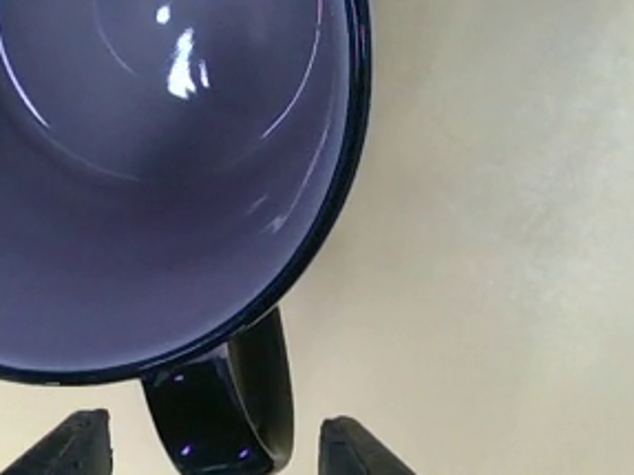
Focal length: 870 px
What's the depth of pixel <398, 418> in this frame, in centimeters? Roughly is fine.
22 centimeters

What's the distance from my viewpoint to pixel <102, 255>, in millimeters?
147 millimeters

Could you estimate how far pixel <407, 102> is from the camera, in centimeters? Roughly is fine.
19 centimeters

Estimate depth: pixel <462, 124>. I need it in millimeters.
195 millimeters

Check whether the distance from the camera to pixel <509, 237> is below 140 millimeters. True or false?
false

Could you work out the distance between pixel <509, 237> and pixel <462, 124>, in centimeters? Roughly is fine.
3 centimeters

